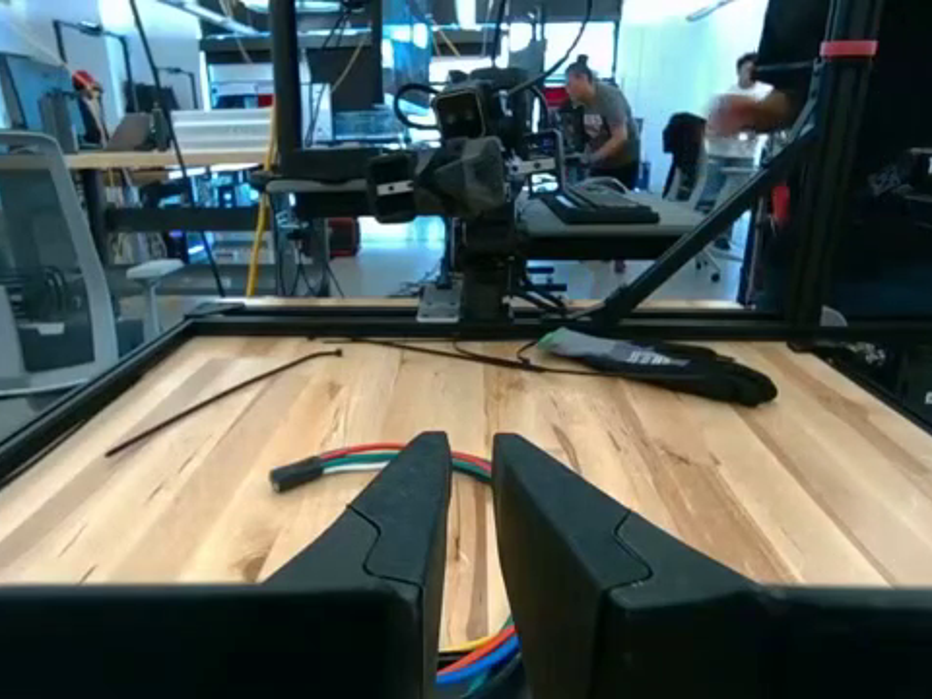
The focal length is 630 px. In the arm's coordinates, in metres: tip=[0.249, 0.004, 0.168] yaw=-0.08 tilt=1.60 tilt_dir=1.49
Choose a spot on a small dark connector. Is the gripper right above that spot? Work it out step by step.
Small dark connector: at (290, 476)
Spot straight below the gripper: below the image
Gap right in the image ≈ -0.112 m
Gap up in the image ≈ 0.309 m
Image right, in the arm's axes = (cos(yaw), sin(yaw)) = (cos(-0.08), sin(-0.08)) = (0.997, -0.080)
Image up, in the arm's axes = (-sin(yaw), cos(yaw)) = (0.080, 0.997)
Move = gap right × image right + gap up × image up = -0.112 × (0.997, -0.080) + 0.309 × (0.080, 0.997) = (-0.087, 0.317) m
Goal = tip + move = (0.249, 0.004) + (-0.087, 0.317) = (0.162, 0.321) m
Distance to move = √((-0.087)² + 0.317²) = 0.329 m
Lined up (within 0.02 m)? 0.329 ≥ 0.02, so no
